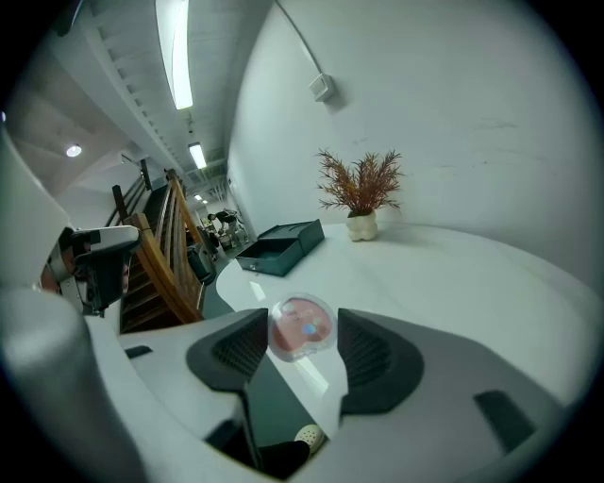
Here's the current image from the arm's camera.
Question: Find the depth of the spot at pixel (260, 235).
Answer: About 0.61 metres

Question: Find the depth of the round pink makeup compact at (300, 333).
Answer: About 0.10 metres

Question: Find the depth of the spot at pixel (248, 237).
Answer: About 4.10 metres

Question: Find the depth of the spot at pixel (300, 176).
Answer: About 0.84 metres

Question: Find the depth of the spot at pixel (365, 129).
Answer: About 0.39 metres

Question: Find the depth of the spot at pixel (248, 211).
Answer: About 2.78 metres

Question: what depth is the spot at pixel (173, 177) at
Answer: About 2.22 metres

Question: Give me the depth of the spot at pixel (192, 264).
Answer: About 2.07 metres

